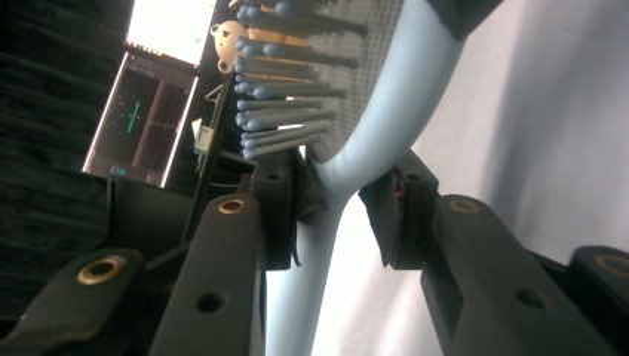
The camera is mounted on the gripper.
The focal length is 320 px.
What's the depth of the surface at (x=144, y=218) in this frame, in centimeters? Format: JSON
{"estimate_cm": 163}

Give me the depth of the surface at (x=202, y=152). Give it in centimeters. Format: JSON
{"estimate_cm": 134}

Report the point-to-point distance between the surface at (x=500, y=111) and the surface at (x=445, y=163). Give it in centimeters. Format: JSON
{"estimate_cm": 3}

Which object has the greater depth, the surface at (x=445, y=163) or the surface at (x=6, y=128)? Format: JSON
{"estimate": "surface at (x=6, y=128)"}

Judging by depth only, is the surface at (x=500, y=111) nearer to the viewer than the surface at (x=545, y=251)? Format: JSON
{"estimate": false}

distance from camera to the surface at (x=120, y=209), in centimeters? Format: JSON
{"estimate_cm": 161}

